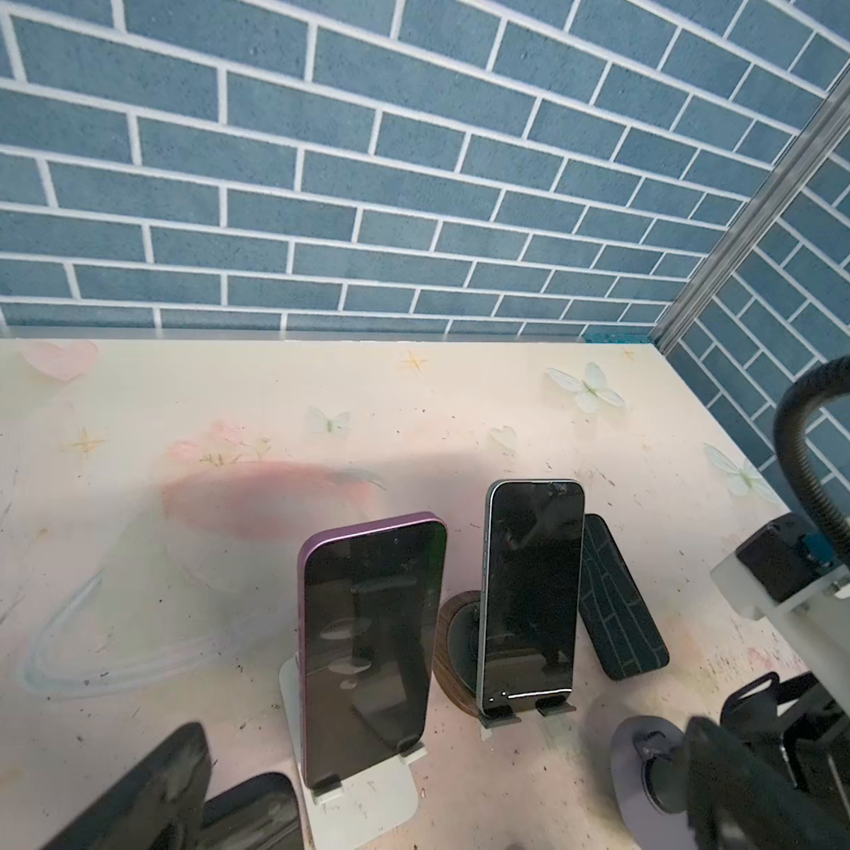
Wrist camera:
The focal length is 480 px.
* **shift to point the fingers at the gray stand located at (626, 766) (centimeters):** 12.6 to the right, then 23.7 down
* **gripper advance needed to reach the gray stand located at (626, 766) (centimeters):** 13.9
